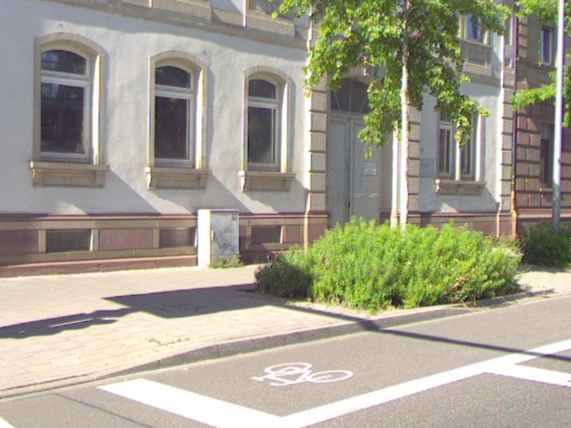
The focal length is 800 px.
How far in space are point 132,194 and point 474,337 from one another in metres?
7.09

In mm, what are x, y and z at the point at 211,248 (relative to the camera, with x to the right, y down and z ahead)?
(-1413, 618, 15060)

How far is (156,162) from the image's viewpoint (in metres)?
14.6

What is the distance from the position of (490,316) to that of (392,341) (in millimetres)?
2613

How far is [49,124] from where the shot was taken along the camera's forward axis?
517 inches

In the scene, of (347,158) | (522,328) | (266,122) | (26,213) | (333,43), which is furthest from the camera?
(347,158)

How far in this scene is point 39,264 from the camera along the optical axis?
12.7 metres

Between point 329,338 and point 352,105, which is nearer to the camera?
point 329,338

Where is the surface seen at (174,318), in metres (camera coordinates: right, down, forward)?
(-1.26, 1.15, 9.02)

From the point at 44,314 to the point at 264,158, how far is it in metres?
8.51

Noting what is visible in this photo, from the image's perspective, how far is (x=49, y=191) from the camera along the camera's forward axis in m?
12.9

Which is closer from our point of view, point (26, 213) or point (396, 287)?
point (396, 287)

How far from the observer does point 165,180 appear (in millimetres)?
14740

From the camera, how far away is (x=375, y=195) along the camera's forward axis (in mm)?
20188

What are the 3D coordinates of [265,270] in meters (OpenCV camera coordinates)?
(-0.33, 0.82, 12.07)

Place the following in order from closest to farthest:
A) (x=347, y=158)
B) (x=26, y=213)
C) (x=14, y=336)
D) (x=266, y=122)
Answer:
(x=14, y=336) < (x=26, y=213) < (x=266, y=122) < (x=347, y=158)

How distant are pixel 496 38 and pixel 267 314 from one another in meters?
16.1

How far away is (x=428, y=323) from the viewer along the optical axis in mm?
10198

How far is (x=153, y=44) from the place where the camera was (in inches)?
567

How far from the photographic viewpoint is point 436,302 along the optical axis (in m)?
11.6

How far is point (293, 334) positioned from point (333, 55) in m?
6.18

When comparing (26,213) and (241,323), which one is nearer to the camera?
(241,323)

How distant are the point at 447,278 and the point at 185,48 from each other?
651 centimetres
